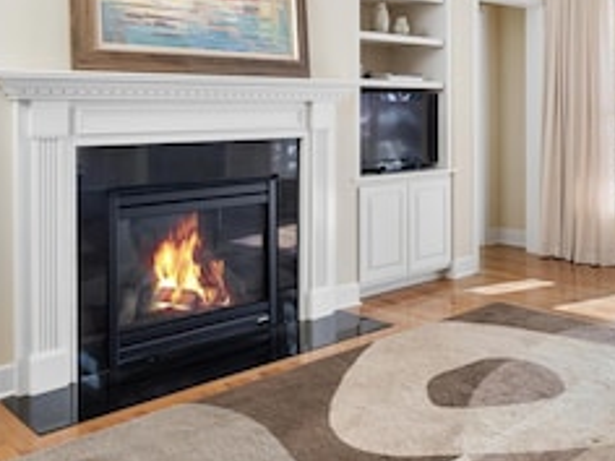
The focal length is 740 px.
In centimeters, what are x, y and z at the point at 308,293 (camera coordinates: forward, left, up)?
(445, -4, -34)

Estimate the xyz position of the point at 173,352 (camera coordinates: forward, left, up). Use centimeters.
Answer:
(400, 61, -57)

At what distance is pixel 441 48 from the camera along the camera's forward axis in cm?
501

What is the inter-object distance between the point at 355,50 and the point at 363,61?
689mm

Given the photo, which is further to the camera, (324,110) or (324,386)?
(324,110)

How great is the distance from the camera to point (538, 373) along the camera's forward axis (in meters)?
3.34

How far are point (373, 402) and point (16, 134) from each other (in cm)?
190

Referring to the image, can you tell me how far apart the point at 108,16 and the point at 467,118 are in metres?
2.63

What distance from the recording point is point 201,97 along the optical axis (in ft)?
12.6

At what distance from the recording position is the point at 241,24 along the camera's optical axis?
403 centimetres

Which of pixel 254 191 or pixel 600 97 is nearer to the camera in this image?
pixel 254 191

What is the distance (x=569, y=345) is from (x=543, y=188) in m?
2.29

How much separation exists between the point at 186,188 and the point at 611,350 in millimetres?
2273

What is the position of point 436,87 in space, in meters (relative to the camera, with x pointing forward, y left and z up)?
(5.02, -0.90, 1.00)

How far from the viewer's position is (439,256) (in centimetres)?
514

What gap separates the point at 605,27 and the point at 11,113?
399 centimetres

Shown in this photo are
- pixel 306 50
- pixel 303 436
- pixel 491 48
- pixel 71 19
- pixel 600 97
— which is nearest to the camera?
pixel 303 436

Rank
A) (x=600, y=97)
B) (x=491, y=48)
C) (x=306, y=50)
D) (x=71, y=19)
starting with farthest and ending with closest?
(x=491, y=48)
(x=600, y=97)
(x=306, y=50)
(x=71, y=19)

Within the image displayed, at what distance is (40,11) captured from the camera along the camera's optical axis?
3505 mm

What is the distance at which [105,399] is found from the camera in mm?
3487

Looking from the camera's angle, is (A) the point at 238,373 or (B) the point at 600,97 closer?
(A) the point at 238,373

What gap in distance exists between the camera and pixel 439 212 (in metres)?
5.09

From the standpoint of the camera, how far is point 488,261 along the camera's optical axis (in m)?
5.74
